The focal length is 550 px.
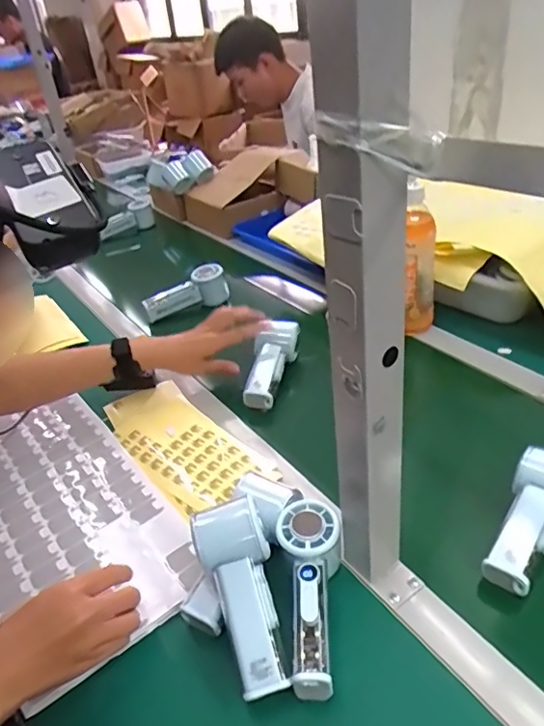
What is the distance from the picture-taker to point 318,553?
0.480 meters

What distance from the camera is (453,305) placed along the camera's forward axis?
840 mm

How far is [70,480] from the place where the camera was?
2.170 feet

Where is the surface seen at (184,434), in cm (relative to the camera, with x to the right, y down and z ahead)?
(-11.0, 9.1, 69.7)

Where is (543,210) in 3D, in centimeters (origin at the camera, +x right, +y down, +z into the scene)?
(42.0, -23.5, 85.2)

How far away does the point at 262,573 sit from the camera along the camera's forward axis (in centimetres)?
46.7

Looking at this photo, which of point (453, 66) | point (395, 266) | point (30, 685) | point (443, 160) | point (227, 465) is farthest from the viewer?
point (453, 66)

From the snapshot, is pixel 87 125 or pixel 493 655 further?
pixel 87 125

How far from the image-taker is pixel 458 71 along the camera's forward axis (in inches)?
40.59

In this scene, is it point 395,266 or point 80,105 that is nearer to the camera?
point 395,266

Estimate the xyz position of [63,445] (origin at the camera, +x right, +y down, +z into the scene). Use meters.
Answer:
(-0.272, 0.108, 0.719)

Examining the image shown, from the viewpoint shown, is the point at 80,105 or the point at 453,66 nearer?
the point at 453,66

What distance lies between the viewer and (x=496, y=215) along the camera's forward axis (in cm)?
86.6

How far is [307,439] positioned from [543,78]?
73.6 cm

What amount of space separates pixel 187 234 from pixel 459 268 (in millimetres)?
913

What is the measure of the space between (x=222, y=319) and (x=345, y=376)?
42.7cm

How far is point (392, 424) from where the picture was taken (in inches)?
16.38

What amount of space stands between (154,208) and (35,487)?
996 millimetres

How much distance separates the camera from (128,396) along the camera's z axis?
2.644 ft

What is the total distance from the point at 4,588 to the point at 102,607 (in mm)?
156

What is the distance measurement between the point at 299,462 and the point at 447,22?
0.835 meters

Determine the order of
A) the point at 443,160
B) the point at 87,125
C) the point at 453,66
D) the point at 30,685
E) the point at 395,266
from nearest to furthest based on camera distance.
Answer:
the point at 443,160 < the point at 395,266 < the point at 30,685 < the point at 453,66 < the point at 87,125

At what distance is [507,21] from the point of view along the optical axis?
35.56 inches
